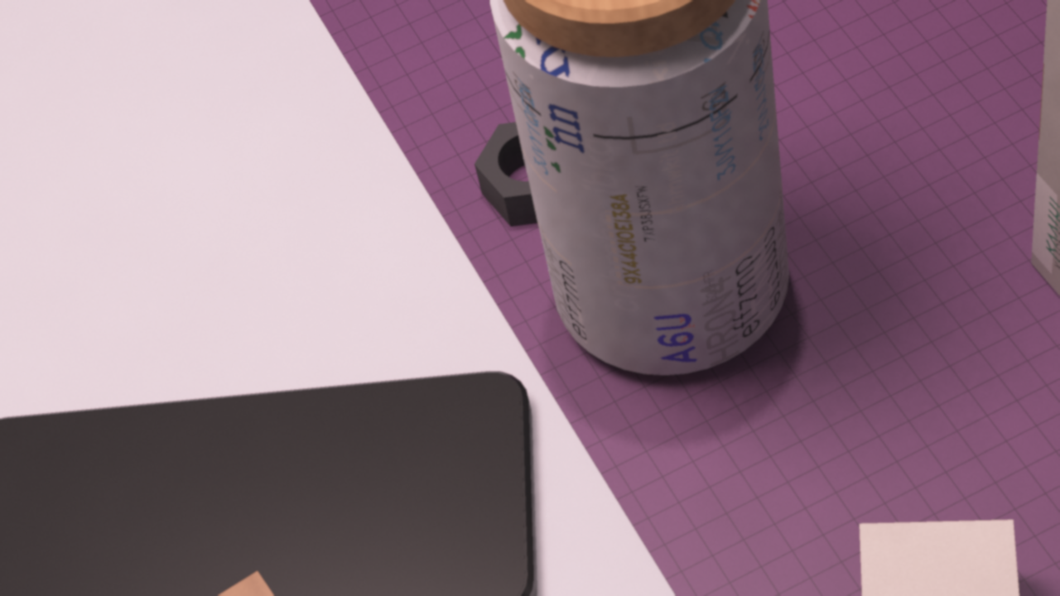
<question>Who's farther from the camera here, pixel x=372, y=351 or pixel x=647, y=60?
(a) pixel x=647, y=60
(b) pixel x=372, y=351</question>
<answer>b</answer>
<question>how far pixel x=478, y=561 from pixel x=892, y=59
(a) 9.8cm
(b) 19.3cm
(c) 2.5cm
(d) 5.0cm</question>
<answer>b</answer>
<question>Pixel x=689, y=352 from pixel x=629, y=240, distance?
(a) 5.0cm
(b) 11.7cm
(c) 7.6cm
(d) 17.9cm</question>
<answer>a</answer>
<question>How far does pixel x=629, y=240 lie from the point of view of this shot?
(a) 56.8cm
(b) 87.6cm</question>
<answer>a</answer>
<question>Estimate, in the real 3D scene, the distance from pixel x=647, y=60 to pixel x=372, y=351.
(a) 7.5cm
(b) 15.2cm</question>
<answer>b</answer>
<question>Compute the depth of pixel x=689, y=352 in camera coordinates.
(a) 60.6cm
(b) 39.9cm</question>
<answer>a</answer>
